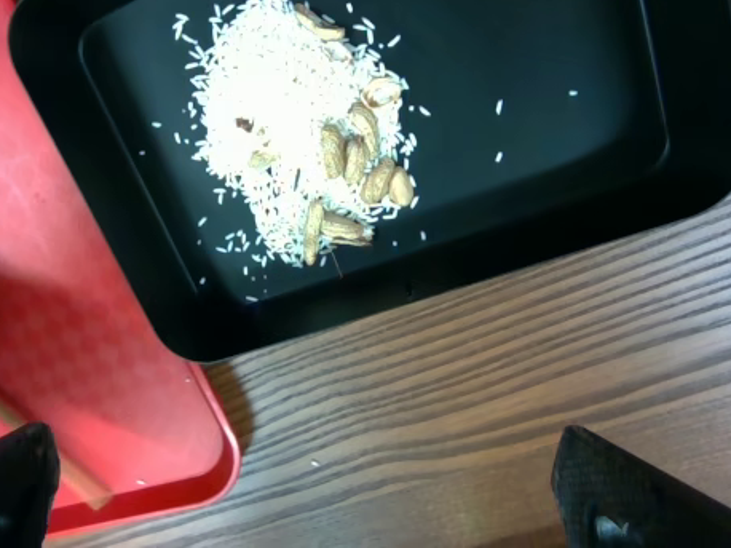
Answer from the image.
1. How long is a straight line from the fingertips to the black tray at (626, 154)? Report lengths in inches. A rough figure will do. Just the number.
9
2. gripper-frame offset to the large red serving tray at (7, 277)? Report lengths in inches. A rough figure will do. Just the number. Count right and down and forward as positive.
(-7, 3, 8)
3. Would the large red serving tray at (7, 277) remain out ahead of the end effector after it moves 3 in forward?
Yes.
